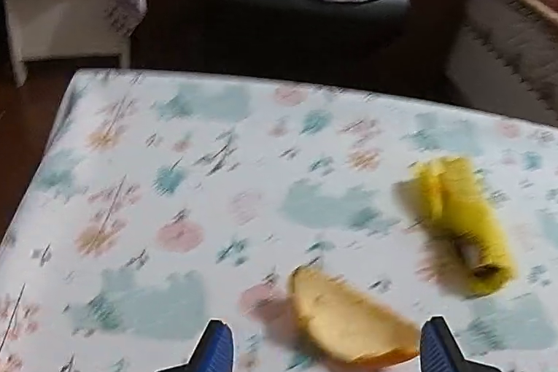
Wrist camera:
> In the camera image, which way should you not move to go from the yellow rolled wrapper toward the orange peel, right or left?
Right
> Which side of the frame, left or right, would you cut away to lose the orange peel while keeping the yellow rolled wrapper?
Left
